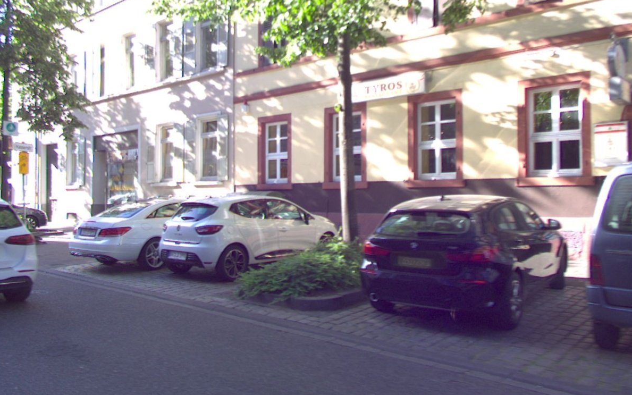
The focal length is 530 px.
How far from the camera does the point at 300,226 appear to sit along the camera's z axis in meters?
10.5

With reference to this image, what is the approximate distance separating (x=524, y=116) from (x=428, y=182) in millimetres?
2663

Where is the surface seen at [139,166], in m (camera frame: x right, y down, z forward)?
(-7.21, -1.23, 21.36)

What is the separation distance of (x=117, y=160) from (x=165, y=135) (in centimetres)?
310

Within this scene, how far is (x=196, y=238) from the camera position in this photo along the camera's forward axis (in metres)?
8.96

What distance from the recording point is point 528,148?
38.4 feet

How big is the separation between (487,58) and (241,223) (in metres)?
6.94

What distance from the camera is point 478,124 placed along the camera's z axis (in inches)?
486

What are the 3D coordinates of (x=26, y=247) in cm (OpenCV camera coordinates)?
(-347, 58, 626)

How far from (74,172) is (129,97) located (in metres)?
6.46

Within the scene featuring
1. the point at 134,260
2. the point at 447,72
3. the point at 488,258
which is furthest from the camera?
the point at 447,72

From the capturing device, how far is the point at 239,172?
17.6 m

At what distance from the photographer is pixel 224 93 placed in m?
18.0

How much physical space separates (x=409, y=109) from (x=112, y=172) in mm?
16484

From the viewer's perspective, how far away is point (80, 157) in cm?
2456

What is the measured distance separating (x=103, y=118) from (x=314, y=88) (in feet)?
40.2

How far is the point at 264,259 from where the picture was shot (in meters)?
9.74

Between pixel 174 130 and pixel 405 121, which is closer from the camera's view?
pixel 405 121

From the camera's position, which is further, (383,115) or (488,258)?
(383,115)

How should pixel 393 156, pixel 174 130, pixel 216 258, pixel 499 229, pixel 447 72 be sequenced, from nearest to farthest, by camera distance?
pixel 499 229 → pixel 216 258 → pixel 447 72 → pixel 393 156 → pixel 174 130

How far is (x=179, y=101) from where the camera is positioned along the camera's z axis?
19709 mm

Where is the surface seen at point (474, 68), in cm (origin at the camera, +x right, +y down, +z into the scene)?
(368, -293, 1241)

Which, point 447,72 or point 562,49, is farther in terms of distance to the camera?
point 447,72
